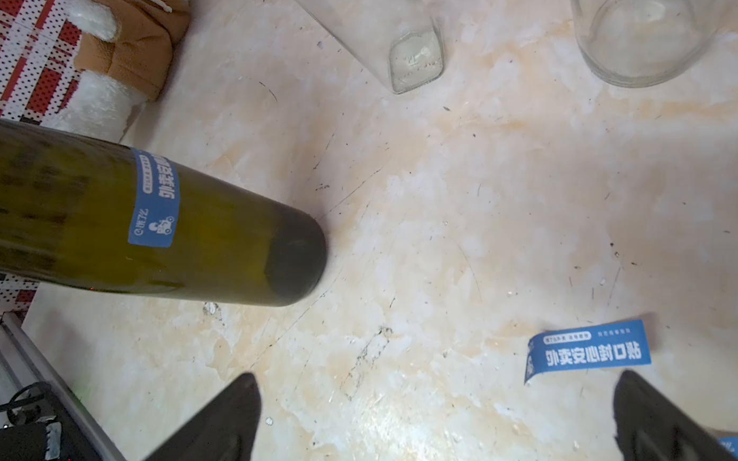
the blue label near column 153, row 201 camera distance: 21.1 cm.
pixel column 110, row 85 depth (from camera): 50.1 cm.
lens-to-pixel column 106, row 206 distance: 19.7 cm.
pixel column 678, row 65 distance from viewpoint: 17.1 cm.
pixel column 23, row 370 depth: 60.3 cm.
